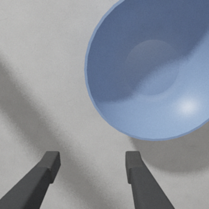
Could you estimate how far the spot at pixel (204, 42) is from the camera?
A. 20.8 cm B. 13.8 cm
A.
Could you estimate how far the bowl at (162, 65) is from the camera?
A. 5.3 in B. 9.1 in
B.
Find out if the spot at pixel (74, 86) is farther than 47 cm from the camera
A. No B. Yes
A.
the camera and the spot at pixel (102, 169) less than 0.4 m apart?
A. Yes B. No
A.
